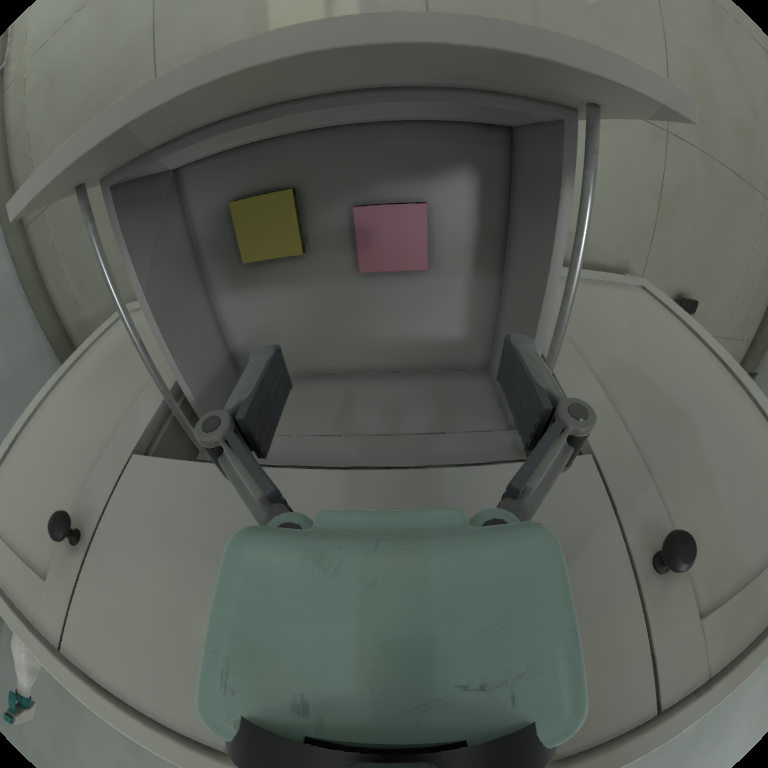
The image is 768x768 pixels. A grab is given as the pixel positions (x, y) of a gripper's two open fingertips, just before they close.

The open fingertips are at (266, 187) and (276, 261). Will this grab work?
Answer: Yes

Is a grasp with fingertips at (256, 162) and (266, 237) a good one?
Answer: No

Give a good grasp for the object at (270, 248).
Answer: [[233, 232], [306, 219]]

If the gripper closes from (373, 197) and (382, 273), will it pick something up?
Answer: Yes

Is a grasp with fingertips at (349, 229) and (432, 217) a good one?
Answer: Yes

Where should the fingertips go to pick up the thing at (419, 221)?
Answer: [[350, 239], [433, 235]]

